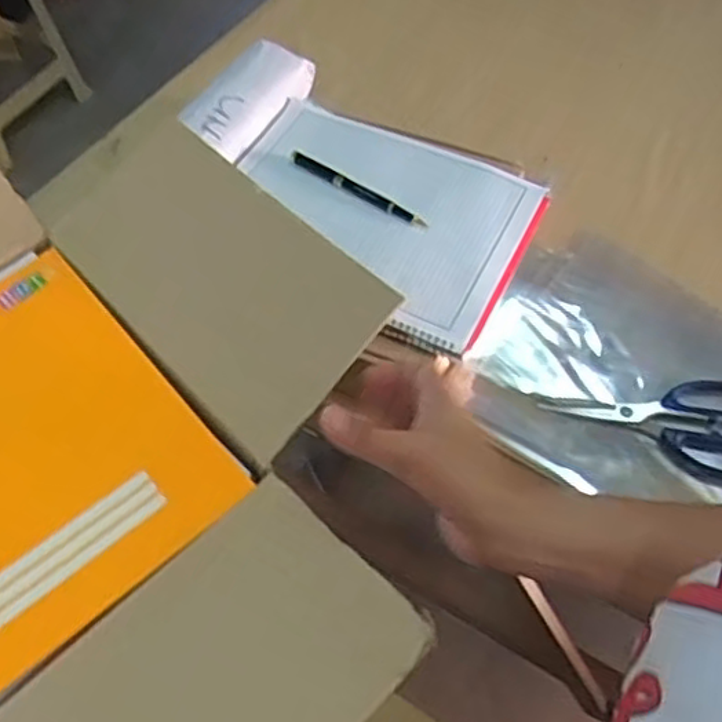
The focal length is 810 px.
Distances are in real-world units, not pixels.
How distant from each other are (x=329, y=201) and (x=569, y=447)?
1.043ft

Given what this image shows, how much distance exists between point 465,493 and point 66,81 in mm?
2584

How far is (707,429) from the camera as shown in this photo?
73.6cm

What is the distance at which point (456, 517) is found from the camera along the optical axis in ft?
1.450

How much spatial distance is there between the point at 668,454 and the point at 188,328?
1.423 ft

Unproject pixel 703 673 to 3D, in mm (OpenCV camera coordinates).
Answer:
(110, 99, 279)

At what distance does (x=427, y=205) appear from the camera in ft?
2.518

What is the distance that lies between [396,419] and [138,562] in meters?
0.177

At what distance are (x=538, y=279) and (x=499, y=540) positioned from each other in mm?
434

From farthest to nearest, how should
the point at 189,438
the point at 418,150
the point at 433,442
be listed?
the point at 418,150 > the point at 189,438 > the point at 433,442

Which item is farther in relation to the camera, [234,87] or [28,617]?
[234,87]

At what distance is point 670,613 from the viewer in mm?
308

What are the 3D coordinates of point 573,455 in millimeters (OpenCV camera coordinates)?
(183, 79, 721)

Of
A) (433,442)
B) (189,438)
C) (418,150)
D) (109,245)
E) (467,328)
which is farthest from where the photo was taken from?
(418,150)

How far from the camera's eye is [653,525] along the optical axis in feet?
1.440

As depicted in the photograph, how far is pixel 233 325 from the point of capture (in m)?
0.546

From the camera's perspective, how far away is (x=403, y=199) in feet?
2.514

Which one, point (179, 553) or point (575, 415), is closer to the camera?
point (179, 553)

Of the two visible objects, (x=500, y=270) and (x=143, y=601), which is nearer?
(x=143, y=601)

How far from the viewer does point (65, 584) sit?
47.5 centimetres

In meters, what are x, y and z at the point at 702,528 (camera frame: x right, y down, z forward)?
(0.177, 0.085, 0.442)

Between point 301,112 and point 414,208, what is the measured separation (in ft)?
0.598

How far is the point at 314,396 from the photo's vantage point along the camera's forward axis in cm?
51.1
